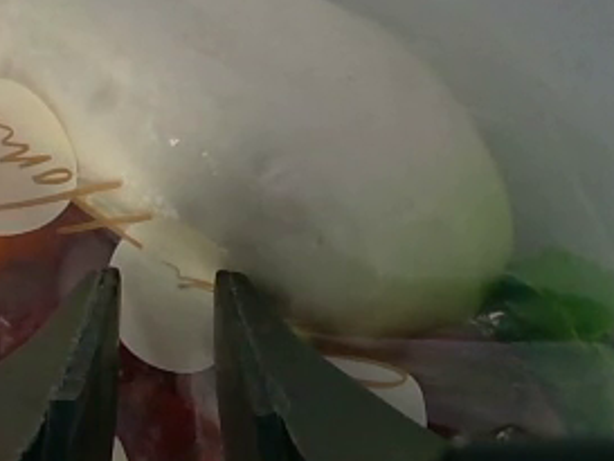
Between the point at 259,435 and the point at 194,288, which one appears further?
the point at 194,288

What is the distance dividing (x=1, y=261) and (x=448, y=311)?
0.07 m

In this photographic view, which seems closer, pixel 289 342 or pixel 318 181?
pixel 289 342

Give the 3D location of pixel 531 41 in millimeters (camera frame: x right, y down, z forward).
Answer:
(40, -34, 165)

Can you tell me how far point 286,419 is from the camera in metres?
0.09

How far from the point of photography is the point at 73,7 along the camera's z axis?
145 mm

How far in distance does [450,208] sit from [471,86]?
0.04 meters

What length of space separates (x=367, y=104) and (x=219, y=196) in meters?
0.03

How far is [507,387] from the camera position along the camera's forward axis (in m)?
0.14

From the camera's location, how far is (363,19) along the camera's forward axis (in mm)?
178

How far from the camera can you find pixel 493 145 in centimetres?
17.5

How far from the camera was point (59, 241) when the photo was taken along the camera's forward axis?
0.481 feet

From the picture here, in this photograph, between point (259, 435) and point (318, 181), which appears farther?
point (318, 181)

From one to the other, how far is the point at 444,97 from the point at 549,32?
2.5 cm

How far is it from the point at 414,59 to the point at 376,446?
9.7 cm

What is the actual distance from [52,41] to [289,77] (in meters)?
0.04

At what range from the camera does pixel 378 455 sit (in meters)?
0.08

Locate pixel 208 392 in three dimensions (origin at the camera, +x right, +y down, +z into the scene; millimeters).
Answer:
(-16, 26, 145)

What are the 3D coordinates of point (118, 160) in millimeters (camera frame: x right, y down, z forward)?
(-31, -11, 141)

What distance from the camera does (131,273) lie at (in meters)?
0.14

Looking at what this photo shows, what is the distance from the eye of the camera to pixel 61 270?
0.15 m
